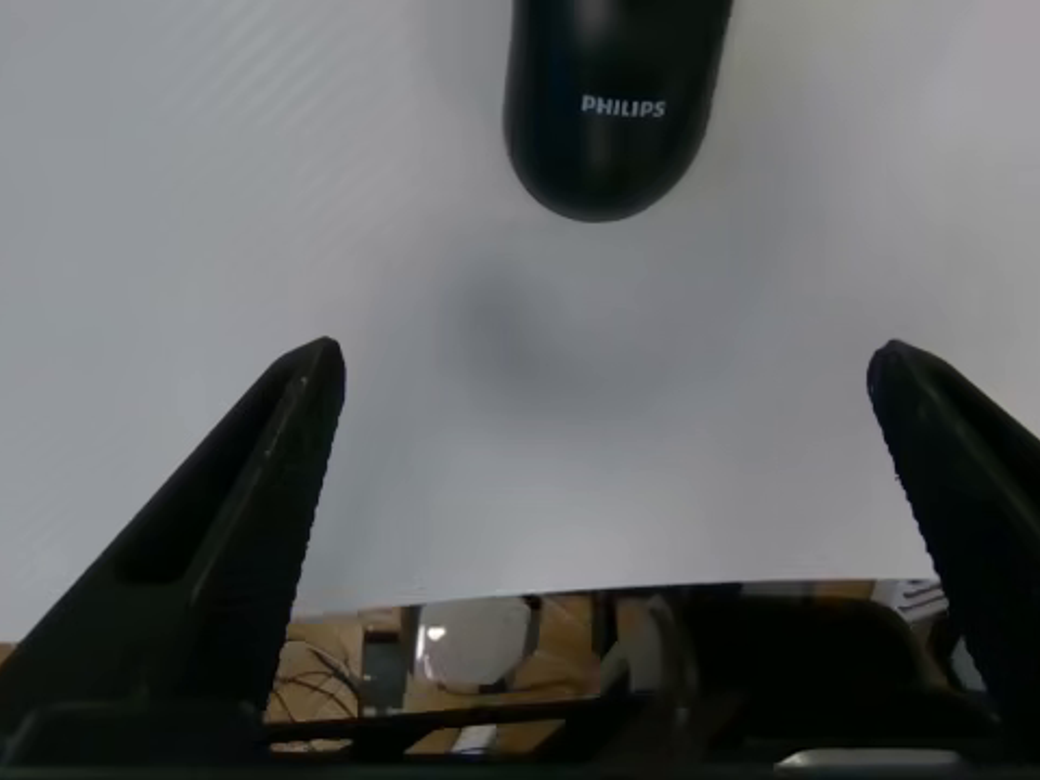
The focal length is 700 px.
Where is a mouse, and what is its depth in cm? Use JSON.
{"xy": [612, 57], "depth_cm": 15.9}
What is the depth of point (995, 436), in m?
0.102
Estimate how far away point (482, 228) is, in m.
0.212
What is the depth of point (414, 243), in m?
0.213
